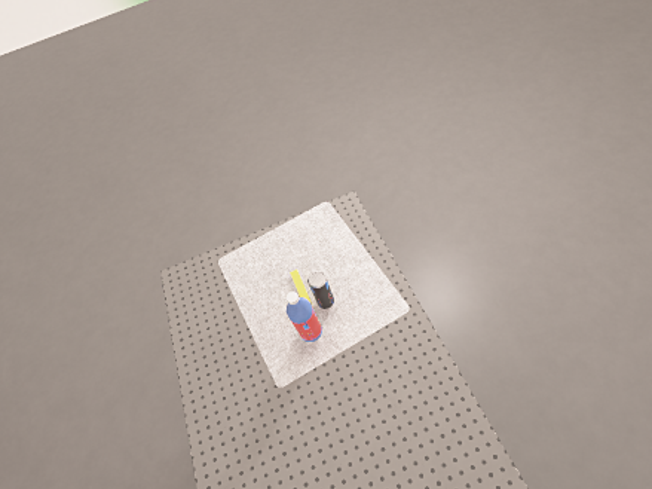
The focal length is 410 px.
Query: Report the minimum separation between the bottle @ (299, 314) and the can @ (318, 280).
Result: 4.3 cm
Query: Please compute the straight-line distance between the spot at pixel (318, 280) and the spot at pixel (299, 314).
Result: 12.6 cm
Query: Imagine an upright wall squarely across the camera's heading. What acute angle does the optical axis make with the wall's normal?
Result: 52°
